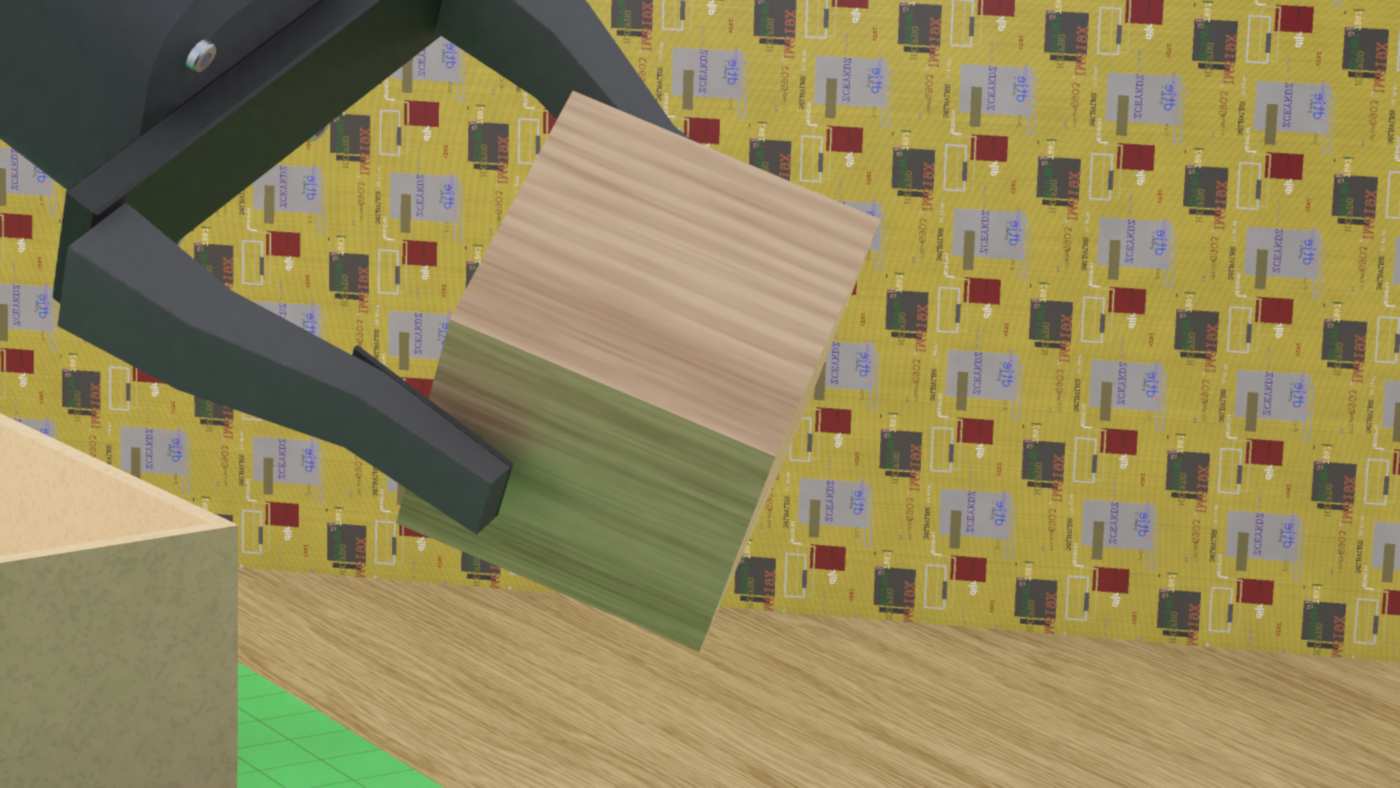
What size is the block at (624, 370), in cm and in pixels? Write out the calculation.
Real span ≈ 6.7 cm
Edges: (535, 581), (718, 152)
Span in pixels = sqrt((718 - 535)^2 + (581 - 152)^2) = 466 px
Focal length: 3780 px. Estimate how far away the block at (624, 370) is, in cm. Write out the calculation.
Depth = focal length * real span / span in pixels = 3780 * 6.7 / 466 = 54.3 cm
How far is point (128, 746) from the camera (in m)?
1.030
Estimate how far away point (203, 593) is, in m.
1.034
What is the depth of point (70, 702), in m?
1.016
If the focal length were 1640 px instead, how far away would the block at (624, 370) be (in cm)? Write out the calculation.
Depth = focal length * real span / span in pixels = 1640 * 6.7 / 466 = 23.6 cm
